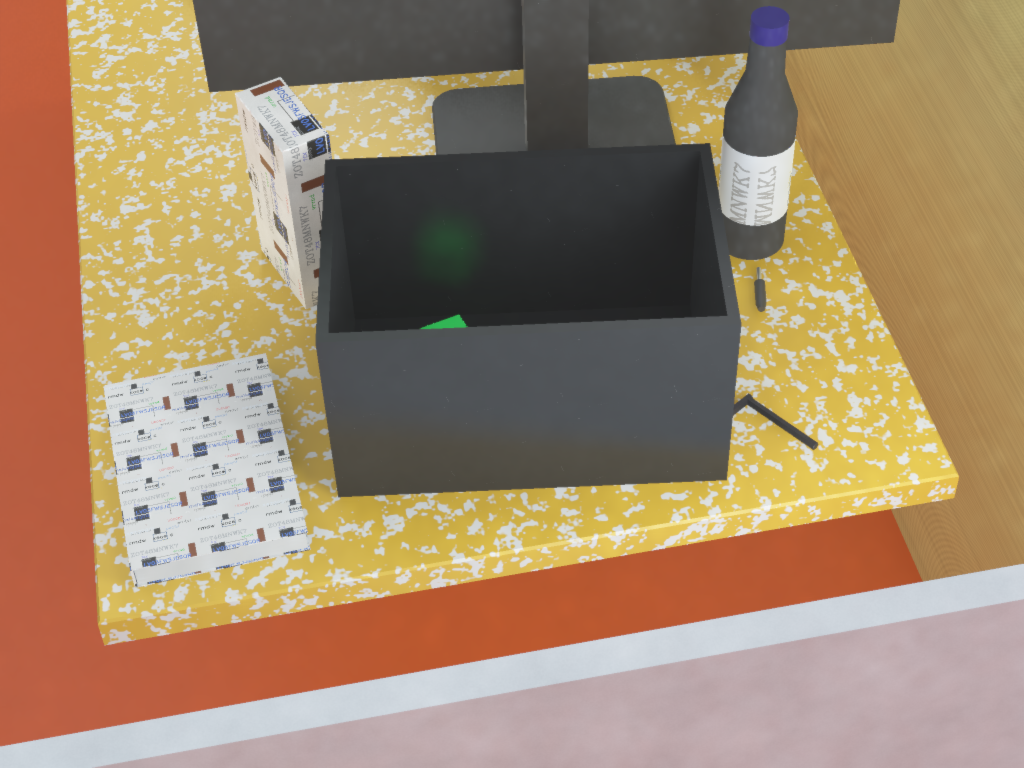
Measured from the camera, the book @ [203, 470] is 1.40 m away.
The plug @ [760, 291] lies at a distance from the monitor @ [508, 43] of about 0.31 m.
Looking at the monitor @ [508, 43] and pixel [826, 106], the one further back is pixel [826, 106].
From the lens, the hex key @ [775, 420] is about 1.44 m away.
